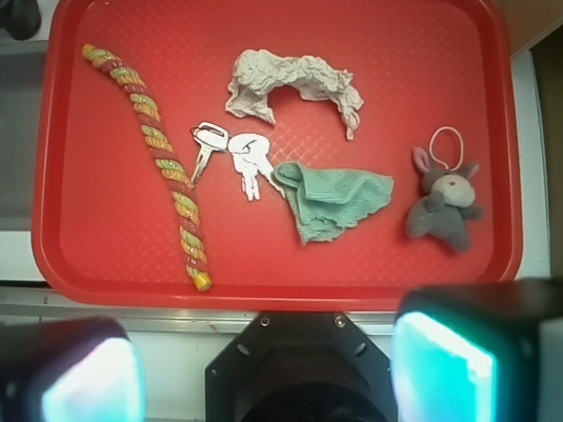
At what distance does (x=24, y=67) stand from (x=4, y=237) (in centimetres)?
15.3

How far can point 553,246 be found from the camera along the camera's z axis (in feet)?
0.998

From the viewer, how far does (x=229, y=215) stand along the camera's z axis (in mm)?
287

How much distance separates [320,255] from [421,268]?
87mm

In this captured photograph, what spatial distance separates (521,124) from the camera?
314mm

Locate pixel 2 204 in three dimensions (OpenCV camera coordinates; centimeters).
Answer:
(-24.3, -0.6, 28.2)

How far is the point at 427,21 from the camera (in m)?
0.314

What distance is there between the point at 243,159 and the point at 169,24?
0.139 m

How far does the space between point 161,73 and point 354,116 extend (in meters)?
0.169

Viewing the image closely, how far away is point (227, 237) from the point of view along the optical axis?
11.22 inches

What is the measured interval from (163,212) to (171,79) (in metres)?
0.114

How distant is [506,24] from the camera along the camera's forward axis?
0.316 metres

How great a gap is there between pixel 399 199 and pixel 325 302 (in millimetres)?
107

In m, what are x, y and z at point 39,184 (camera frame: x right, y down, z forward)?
(-0.195, -0.021, 0.266)

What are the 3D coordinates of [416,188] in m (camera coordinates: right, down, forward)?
(0.115, -0.019, 0.298)

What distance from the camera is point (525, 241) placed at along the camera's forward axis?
0.996 feet

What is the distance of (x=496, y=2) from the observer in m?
0.322

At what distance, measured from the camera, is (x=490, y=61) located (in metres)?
0.311
